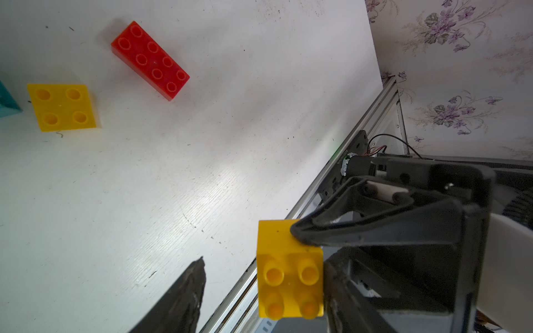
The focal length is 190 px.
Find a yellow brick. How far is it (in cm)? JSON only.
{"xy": [289, 261], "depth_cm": 9.1}
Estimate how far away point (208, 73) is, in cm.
24.0
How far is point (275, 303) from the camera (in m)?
0.091
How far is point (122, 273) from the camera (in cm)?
20.9
